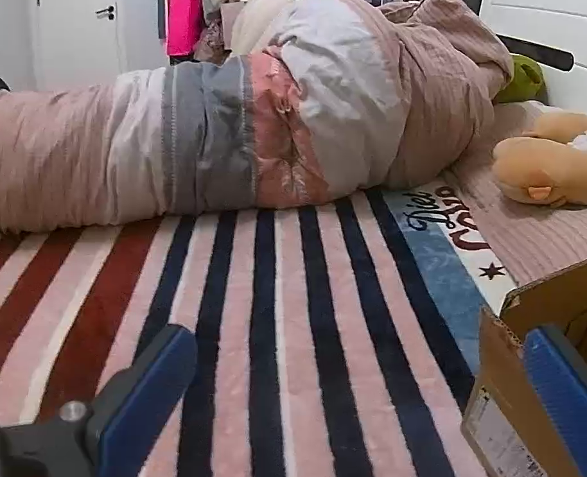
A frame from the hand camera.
How much farther the surface at x=128, y=60 is than the surface at x=101, y=378 from the camera: 2.36m.
The z-distance from the camera to the surface at x=171, y=49 is 2.37m.
The scene depth at the surface at x=182, y=445 is 0.32m.
Relative to the camera, the surface at x=329, y=30 sits at a depth of 0.57m.
The range from the camera to the surface at x=125, y=380 is 0.09m.
